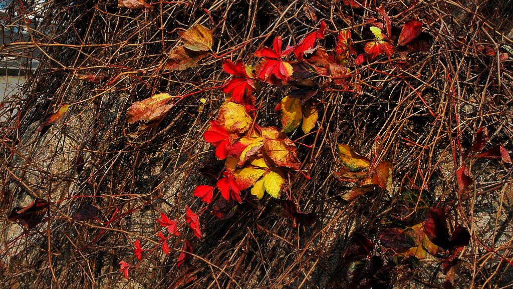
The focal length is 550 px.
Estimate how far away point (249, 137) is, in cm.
71.1
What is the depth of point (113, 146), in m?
0.947
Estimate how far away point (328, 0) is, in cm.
80.0
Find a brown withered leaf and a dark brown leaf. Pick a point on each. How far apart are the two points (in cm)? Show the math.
Brown withered leaf: at (150, 108), depth: about 75.8 cm
Dark brown leaf: at (29, 213), depth: about 78.1 cm
Difference across the image: about 22.8 cm
Depth difference = 78.1 - 75.8 = 2.3 cm
Distance = sqrt(difference across the image^2 + depth difference^2) = sqrt(22.8^2 + 2.3^2) = 22.9 cm
